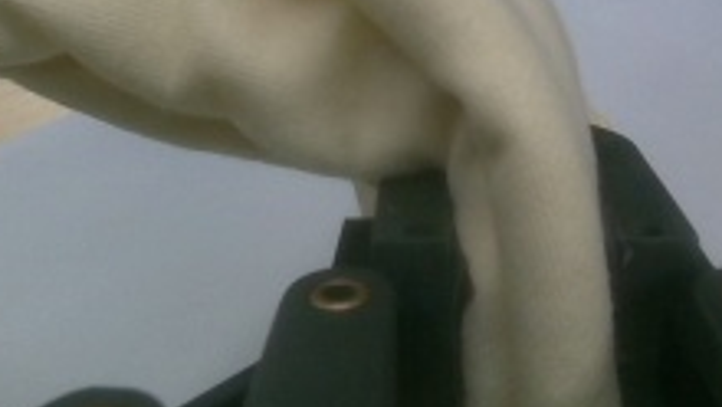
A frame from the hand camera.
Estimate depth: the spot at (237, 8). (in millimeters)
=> Approx. 86 millimeters.
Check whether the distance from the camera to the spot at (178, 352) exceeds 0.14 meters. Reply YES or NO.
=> YES.
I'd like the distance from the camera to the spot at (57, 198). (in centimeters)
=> Approx. 32.9 centimeters.
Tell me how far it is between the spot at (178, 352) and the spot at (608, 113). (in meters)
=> Approx. 0.249 meters.
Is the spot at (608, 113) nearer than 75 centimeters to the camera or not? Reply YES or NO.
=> YES.
